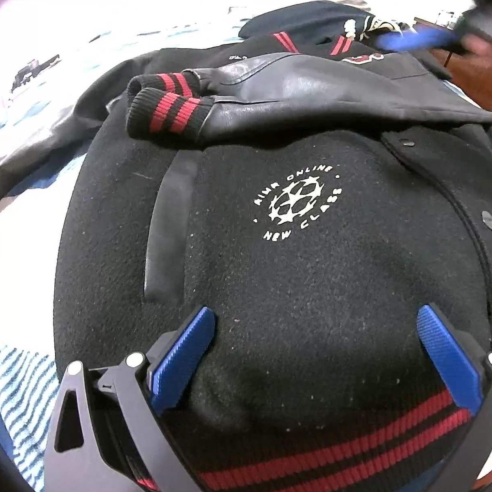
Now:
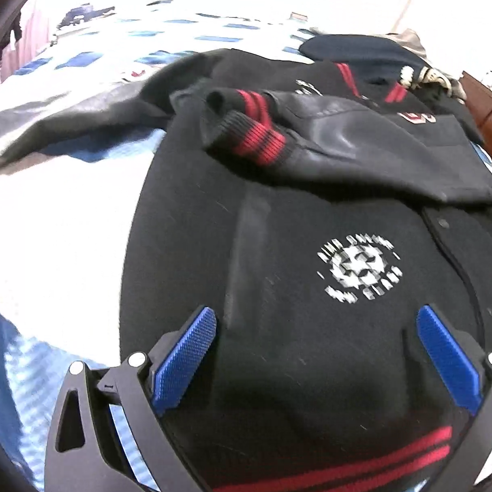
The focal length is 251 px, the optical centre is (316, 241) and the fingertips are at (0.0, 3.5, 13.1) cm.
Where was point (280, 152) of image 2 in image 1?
[197, 113]
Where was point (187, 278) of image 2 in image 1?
[111, 253]
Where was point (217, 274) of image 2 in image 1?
[139, 242]
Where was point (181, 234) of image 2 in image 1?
[108, 215]
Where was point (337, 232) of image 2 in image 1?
[276, 174]
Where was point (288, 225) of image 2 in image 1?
[217, 180]
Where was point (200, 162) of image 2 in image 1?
[127, 147]
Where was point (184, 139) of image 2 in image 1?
[112, 133]
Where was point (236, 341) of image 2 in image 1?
[159, 305]
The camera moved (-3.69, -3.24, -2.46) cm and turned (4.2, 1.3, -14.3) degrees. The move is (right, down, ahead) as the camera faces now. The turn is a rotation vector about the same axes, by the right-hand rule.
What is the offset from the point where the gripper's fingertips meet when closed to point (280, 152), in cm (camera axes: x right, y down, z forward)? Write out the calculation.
In image 1: (197, 113)
Lens distortion: too large to triangulate
Depth by eye ≈ 18.4 cm
Right of the camera ≈ -2.8 cm
Down from the camera ≈ -6.8 cm
From the fingertips = (right, down, depth) - fingertips = (-2.8, -6.8, 18.4) - (0.0, 3.5, 13.1) = (-2.8, -10.3, 5.3) cm
Between the fingers? no
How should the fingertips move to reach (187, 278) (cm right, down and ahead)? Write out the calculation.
In image 1: (111, 253)
Lens distortion: too large to triangulate
Depth by eye ≈ 11.7 cm
Right of the camera ≈ -6.7 cm
Down from the camera ≈ 2.0 cm
From the fingertips = (right, down, depth) - fingertips = (-6.7, 2.0, 11.7) - (0.0, 3.5, 13.1) = (-6.7, -1.5, -1.4) cm
Between the fingers? no
